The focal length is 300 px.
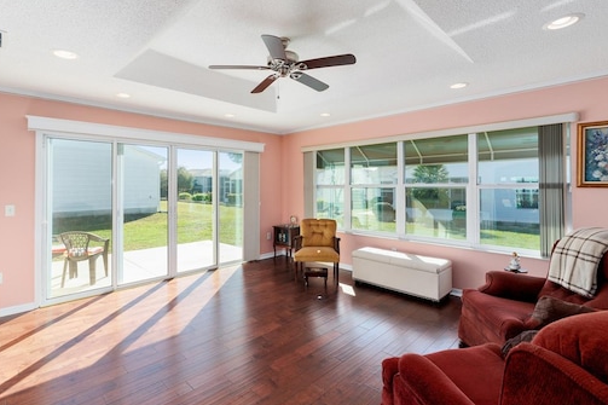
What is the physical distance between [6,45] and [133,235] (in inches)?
105

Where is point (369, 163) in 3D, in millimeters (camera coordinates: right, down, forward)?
(1064, -656, 5006)

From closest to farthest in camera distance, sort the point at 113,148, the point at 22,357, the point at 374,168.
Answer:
the point at 22,357, the point at 113,148, the point at 374,168

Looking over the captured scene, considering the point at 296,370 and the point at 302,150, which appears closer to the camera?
the point at 296,370

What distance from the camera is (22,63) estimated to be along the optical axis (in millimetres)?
2505

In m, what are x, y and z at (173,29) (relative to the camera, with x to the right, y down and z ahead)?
(-1.11, -1.46, 2.42)

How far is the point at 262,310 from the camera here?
11.5 feet

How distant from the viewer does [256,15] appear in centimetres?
216

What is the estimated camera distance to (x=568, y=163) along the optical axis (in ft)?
10.7

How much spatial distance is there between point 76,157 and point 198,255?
226 centimetres

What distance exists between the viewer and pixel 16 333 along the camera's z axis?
286 centimetres

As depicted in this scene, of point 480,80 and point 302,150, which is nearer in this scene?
point 480,80

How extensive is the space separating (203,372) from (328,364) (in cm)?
98

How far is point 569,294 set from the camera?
233 centimetres

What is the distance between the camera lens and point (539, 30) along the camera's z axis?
2.16 m

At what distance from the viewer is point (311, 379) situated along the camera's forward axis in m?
2.32

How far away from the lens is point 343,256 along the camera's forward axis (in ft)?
17.5

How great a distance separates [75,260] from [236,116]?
2.91 metres

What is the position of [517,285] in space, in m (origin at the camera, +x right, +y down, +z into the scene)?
(1.80, 0.69, 2.67)

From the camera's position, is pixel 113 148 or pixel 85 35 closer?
pixel 85 35

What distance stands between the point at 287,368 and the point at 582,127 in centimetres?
366

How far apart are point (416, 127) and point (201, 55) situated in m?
3.02

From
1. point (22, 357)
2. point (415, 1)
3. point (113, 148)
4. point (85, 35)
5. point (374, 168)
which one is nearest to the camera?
point (415, 1)
